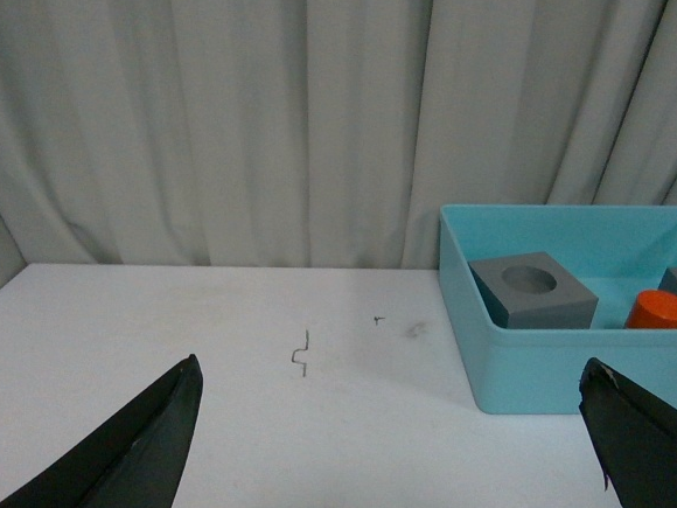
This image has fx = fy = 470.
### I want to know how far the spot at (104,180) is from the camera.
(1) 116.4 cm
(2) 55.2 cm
2

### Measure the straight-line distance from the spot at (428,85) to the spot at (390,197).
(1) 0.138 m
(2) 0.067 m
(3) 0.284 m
1

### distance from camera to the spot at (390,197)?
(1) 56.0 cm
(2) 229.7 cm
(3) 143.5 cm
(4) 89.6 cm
1

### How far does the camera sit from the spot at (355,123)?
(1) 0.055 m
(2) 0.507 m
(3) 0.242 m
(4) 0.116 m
2

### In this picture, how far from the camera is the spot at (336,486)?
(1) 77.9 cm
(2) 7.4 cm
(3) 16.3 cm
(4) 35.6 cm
4

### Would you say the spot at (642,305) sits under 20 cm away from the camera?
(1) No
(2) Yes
1

